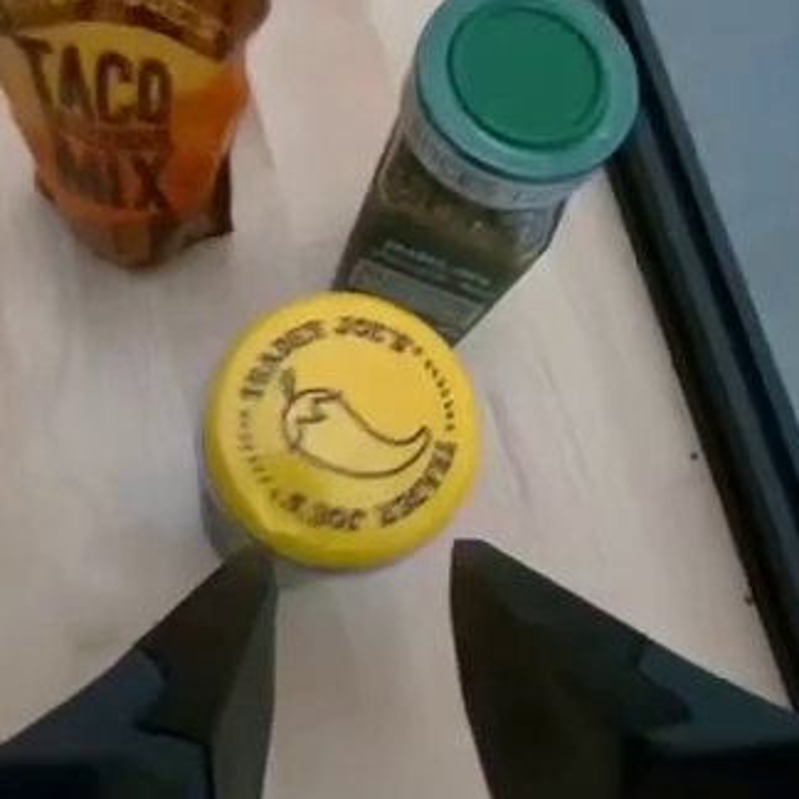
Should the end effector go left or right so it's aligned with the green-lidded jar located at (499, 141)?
right

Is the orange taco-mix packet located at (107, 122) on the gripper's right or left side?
left

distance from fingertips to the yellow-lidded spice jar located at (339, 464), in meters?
0.027 m

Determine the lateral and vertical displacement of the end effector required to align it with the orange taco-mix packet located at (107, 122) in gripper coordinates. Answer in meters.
left 0.051 m, up 0.061 m

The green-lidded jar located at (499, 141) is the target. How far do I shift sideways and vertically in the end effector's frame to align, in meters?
right 0.031 m, up 0.057 m

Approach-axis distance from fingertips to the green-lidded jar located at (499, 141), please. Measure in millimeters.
67 mm

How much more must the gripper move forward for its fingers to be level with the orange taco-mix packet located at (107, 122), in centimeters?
10.2 cm

